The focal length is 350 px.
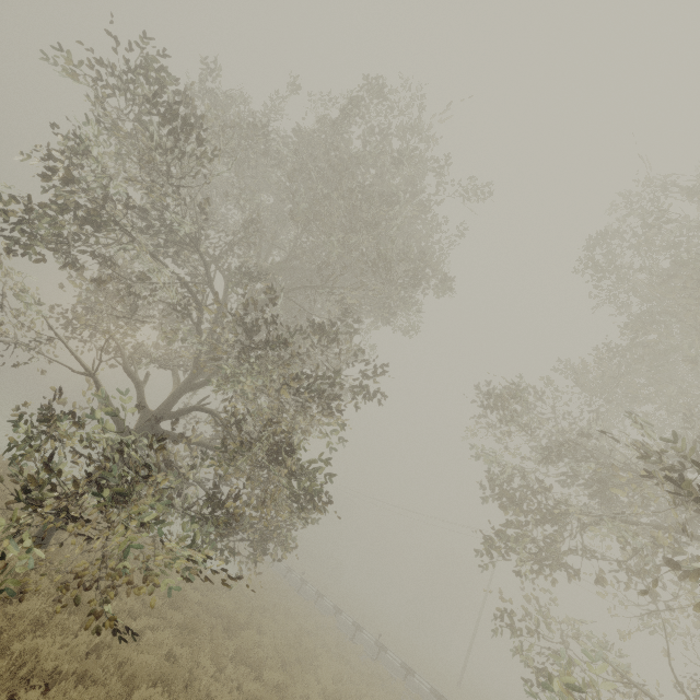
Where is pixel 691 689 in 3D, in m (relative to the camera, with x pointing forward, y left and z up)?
(9.51, -9.28, -9.23)

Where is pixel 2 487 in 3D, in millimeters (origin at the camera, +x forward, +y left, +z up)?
(10555, 10472, -4139)

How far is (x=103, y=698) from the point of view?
5582mm

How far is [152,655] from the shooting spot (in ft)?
24.1

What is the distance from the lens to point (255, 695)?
8.34m

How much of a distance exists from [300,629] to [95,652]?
1163 cm

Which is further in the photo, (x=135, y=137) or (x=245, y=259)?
(x=245, y=259)

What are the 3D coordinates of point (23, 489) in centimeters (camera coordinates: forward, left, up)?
(557, 520, -222)

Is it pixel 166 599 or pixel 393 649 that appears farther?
pixel 393 649

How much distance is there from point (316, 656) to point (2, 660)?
12.3 metres

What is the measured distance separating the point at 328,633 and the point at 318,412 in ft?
58.4

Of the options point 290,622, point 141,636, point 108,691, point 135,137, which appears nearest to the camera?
point 108,691

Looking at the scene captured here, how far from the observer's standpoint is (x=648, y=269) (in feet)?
33.2

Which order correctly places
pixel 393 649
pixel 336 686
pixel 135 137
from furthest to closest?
pixel 393 649
pixel 336 686
pixel 135 137

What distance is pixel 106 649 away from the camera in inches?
271

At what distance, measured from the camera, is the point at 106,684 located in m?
6.15

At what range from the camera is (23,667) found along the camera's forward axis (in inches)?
209

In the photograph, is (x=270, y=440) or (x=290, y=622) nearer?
(x=270, y=440)
